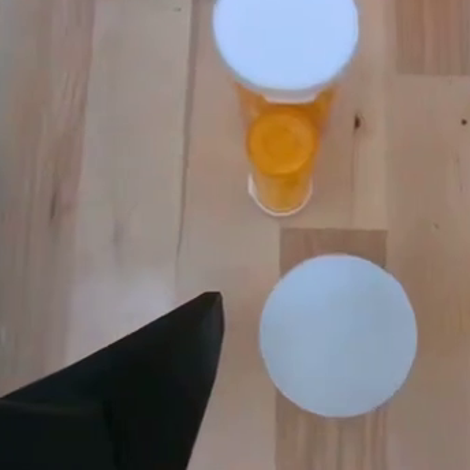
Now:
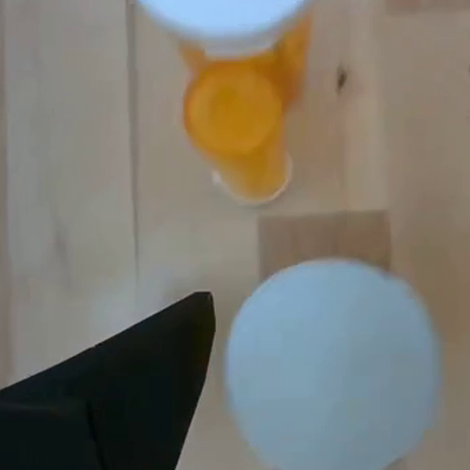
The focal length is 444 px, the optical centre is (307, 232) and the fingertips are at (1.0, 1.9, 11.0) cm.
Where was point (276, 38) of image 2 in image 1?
[318, 93]
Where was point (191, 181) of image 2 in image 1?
[231, 192]
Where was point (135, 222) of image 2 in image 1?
[181, 222]
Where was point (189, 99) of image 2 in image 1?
[251, 131]
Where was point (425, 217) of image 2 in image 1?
[417, 238]
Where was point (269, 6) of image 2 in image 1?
[317, 71]
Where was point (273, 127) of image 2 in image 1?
[309, 158]
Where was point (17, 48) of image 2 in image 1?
[99, 74]
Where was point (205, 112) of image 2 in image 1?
[261, 142]
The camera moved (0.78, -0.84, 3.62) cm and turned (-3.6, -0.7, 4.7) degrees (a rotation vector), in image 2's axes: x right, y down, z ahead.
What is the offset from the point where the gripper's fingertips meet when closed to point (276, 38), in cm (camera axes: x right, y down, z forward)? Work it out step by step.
Same point in image 1: (318, 93)
Lens distortion: small
Corrected for the turn = (318, 93) rotated by (3.6, 0.7, -4.7) degrees = (311, 61)
Shift in x = 311 - 276 = 35 px
Pixels from centre = 311 - 307 = 4 px
Depth = (focal length · move right - pixels from centre · move ahead) / shift = (444 · 0.78 - 4 · 3.62) / 35 = (346.32 - 14.48) / 35 = 331.84 / 35 = 9.5 cm
Right of the camera = (x - centre x) · depth / focal length = (276 - 307) · 9.5 / 444 = -0.7 cm
Down from the camera = (y - centre y) · depth / focal length = (38 - 232) · 9.5 / 444 = -4.2 cm
From the fingertips = (right, down, depth) - fingertips = (-0.7, -4.2, 9.5) - (1.0, 1.9, 11.0) = (-1.7, -6.1, -1.5) cm
If I closed now, would that point be between the fingertips? no
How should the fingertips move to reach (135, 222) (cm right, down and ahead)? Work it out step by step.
Same point in image 1: (181, 222)
Lens distortion: small
Corrected for the turn = (181, 222) rotated by (3.6, 0.7, -4.7) degrees = (185, 204)
Shift in x = 185 - 135 = 50 px
Pixels from centre = 185 - 307 = -122 px
Depth = (focal length · move right - pixels from centre · move ahead) / shift = (444 · 0.78 - (-122) · 3.62) / 50 = (346.32 - (-441.64)) / 50 = 787.96 / 50 = 15.8 cm
Right of the camera = (x - centre x) · depth / focal length = (135 - 307) · 15.8 / 444 = -6.1 cm
Down from the camera = (y - centre y) · depth / focal length = (222 - 232) · 15.8 / 444 = -0.4 cm
From the fingertips = (right, down, depth) - fingertips = (-6.1, -0.4, 15.8) - (1.0, 1.9, 11.0) = (-7.1, -2.3, 4.8) cm
If I closed now, would that point be between the fingertips? no
